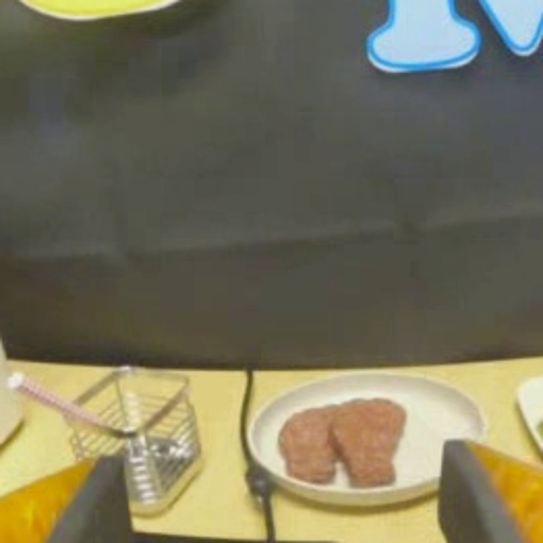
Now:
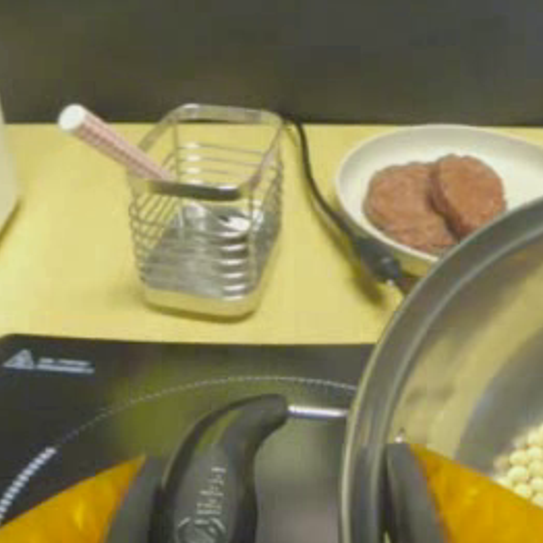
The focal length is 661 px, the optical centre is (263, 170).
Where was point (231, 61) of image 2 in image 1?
[200, 314]
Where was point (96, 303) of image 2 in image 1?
hidden
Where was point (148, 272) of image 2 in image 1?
hidden
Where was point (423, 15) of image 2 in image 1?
[356, 271]
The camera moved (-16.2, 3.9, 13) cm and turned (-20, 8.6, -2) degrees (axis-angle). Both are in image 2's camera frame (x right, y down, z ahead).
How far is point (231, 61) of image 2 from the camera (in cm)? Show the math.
Same point in image 1: (200, 314)
Lens distortion: too large to triangulate
Estimated depth: about 63.8 cm
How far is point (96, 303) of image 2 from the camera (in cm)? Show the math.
Same point in image 1: hidden, so can't triangulate
Estimated depth: about 43.7 cm
